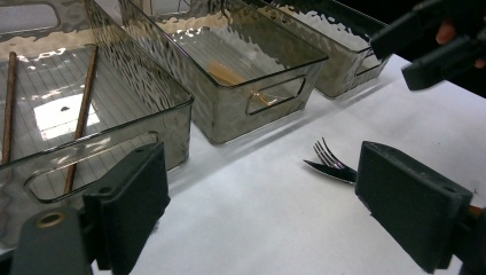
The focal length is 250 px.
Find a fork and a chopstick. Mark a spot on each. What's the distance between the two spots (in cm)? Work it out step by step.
Fork: at (332, 167), depth ≈ 26.1 cm
Chopstick: at (92, 69), depth ≈ 30.7 cm
Difference across the image ≈ 30.5 cm
Depth difference = 30.7 - 26.1 = 4.6 cm
Total distance = √(difference across the image² + depth difference²) = √(30.5² + 4.6²) = 30.8 cm
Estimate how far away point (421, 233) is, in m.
0.071
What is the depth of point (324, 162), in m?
0.269
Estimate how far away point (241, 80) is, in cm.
35.2
